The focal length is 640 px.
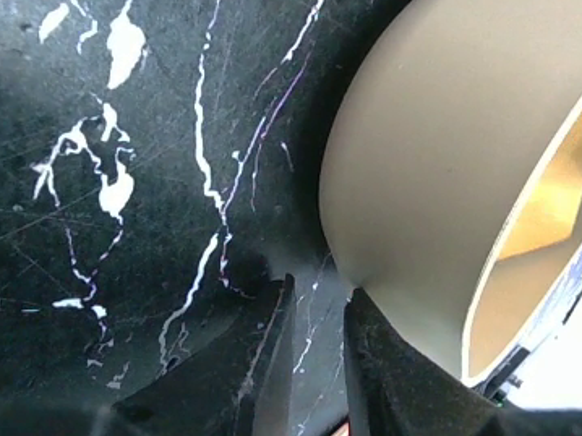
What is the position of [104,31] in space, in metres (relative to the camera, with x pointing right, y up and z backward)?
(-0.023, 0.023, -0.080)

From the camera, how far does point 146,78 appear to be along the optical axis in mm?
88

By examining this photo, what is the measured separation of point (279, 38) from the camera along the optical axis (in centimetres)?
10.5

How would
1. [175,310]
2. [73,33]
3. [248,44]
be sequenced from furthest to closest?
[175,310], [248,44], [73,33]

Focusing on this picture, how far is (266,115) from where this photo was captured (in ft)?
0.37

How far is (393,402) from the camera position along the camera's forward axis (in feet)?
0.26

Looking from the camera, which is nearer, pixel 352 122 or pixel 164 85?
pixel 164 85

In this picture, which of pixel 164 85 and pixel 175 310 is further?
pixel 175 310

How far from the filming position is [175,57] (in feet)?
0.30

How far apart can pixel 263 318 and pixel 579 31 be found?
0.07 metres

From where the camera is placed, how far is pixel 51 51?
0.08m

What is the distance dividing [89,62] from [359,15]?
5.7 cm

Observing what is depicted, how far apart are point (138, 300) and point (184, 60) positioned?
0.04 meters

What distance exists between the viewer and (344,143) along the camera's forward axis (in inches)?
4.80

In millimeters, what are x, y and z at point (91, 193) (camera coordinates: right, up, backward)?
(-28, 3, -91)

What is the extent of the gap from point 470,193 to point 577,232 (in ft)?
0.34

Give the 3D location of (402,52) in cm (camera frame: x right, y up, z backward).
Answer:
(2.1, 3.0, -11.5)

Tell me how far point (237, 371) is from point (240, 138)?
4.1 centimetres

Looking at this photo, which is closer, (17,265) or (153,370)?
(17,265)

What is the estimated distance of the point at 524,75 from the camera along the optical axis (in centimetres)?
10.3

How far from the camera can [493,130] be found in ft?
0.34

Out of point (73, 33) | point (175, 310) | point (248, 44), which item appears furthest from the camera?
point (175, 310)

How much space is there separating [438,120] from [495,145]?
0.037 feet
